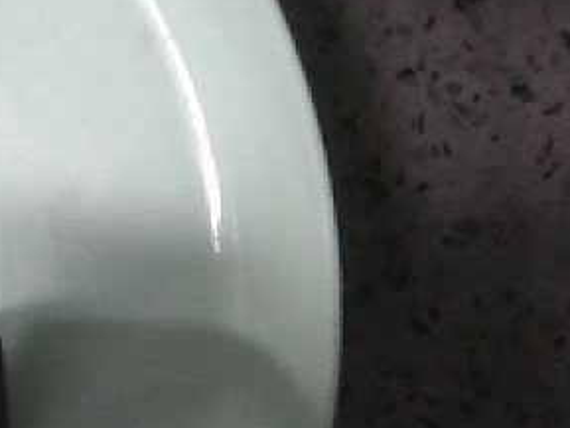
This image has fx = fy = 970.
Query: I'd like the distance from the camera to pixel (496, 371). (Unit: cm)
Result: 13.9 cm
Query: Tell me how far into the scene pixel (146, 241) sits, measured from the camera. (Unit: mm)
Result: 128 mm
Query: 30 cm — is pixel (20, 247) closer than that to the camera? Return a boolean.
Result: True
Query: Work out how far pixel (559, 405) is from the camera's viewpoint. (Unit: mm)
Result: 139 mm
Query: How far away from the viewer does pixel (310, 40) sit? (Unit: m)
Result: 0.132 m
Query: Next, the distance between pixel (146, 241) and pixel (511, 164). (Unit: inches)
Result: 2.0 in
